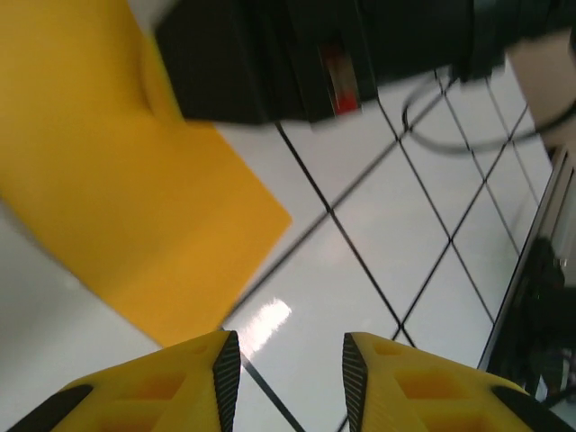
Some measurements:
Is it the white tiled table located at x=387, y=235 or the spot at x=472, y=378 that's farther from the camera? The white tiled table located at x=387, y=235
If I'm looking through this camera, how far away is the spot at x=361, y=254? Approximately 23.7 centimeters
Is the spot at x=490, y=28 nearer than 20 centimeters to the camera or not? Yes
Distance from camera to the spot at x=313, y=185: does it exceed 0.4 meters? No
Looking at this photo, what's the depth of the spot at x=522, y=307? Approximately 35.5 centimeters
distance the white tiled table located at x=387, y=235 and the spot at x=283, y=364 Approximately 12.0 centimeters
